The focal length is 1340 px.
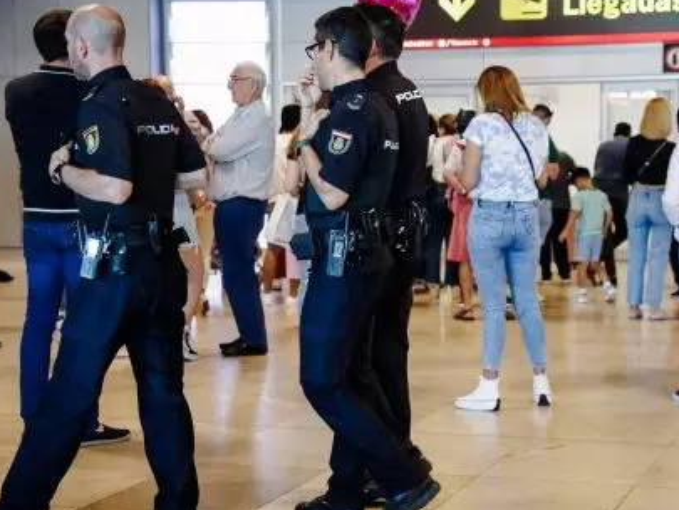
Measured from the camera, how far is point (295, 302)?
33.2ft

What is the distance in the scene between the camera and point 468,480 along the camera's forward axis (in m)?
4.89

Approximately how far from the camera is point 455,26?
1585cm

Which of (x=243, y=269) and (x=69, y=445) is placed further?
(x=243, y=269)

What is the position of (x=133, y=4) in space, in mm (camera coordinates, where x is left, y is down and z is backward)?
(2770, -3372, -18161)

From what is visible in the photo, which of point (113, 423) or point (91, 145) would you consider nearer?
point (91, 145)

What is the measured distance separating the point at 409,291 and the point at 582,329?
5075mm

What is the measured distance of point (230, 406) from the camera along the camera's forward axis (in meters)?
6.41

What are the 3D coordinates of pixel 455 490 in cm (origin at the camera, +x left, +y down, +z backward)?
(-41, 84, -475)

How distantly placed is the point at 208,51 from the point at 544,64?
478 centimetres

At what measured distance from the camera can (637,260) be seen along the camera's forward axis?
9.81 m

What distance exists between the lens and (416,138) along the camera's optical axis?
438 centimetres

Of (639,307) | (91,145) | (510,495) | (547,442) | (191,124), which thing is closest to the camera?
(91,145)

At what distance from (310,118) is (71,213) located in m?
1.26

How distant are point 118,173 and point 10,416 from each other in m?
2.71

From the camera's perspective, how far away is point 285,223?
964cm

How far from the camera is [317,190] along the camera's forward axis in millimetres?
4009

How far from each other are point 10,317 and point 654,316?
4847mm

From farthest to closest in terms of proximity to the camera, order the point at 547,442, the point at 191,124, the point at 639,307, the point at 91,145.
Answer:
the point at 639,307 > the point at 191,124 > the point at 547,442 > the point at 91,145

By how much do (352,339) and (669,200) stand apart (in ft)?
9.14

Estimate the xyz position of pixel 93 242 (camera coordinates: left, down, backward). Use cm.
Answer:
(71, -4, -389)

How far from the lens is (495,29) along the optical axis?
51.7 ft

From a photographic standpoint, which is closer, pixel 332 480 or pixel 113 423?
pixel 332 480
